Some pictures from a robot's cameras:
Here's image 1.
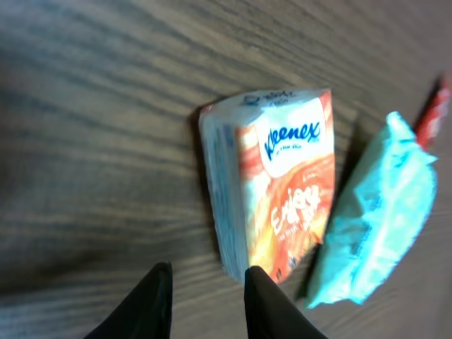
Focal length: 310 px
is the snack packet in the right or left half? Right.
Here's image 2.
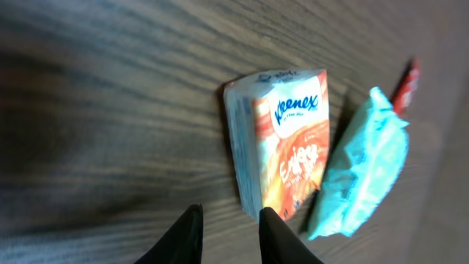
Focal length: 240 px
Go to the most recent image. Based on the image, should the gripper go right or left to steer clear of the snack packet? Left.
